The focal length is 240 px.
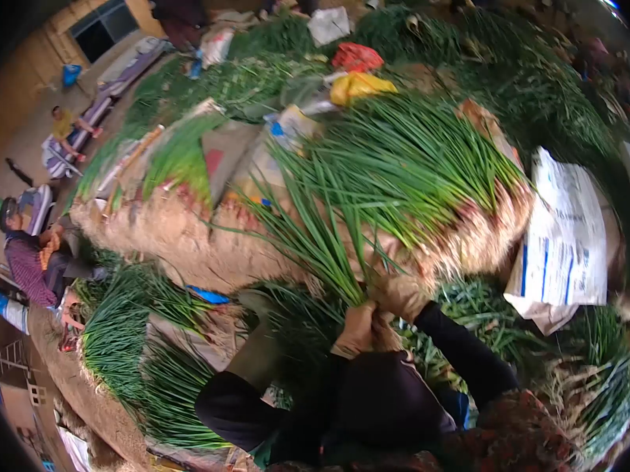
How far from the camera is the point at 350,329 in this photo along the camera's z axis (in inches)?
16.37

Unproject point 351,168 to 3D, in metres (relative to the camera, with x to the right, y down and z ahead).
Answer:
(0.101, -0.193, 0.663)

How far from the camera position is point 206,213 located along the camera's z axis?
0.671m

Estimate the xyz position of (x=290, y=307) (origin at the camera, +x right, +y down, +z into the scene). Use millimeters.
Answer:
(-76, 223, 732)

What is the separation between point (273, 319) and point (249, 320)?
0.175 m

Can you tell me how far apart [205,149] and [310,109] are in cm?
55.6

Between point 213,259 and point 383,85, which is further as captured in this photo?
point 383,85

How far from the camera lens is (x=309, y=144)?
747mm

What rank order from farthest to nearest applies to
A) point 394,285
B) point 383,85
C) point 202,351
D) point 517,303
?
point 383,85, point 202,351, point 517,303, point 394,285

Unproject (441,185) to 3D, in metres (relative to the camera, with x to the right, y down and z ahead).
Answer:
(0.319, -0.130, 0.543)

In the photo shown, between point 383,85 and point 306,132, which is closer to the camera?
point 306,132

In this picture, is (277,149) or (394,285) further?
(277,149)

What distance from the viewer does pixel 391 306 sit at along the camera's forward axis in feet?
1.395

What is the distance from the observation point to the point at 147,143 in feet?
3.115

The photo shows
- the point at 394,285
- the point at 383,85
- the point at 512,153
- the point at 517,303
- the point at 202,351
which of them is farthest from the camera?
the point at 383,85

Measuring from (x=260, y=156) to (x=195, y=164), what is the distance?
22.3cm

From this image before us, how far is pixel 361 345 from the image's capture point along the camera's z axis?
0.399 m

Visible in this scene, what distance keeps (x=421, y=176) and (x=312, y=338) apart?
0.515 meters

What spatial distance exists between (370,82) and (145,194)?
3.793ft

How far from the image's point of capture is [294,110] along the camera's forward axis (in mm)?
876

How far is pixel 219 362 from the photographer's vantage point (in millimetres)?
764

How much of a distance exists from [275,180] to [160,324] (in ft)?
2.635

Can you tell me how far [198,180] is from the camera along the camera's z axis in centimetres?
67.0
